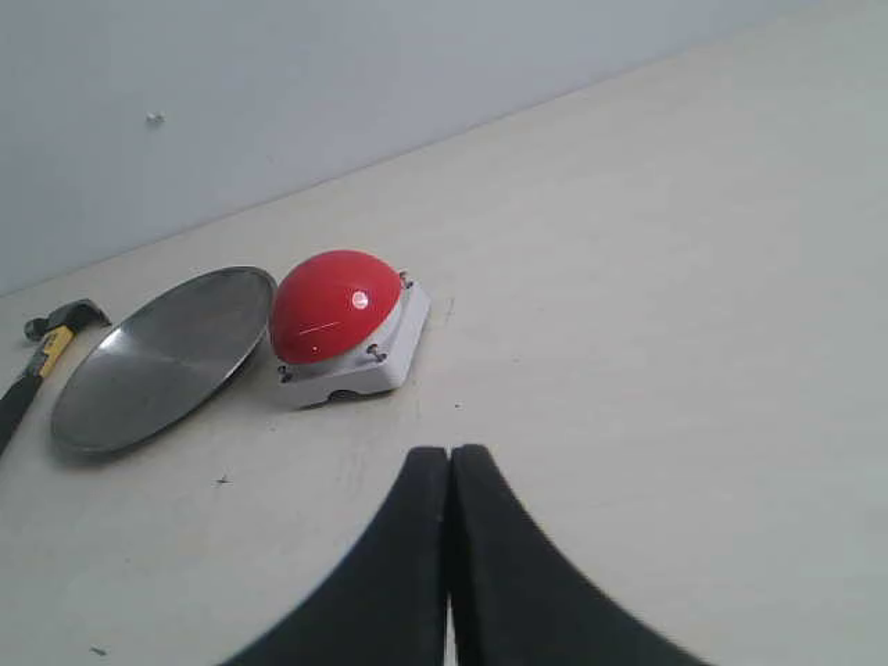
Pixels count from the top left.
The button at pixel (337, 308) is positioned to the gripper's left.
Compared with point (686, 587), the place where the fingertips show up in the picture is higher.
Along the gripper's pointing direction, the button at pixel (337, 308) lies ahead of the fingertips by 281 mm.
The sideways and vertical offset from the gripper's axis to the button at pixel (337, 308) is 60 mm to the left and 69 mm down.
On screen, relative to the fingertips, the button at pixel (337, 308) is higher.
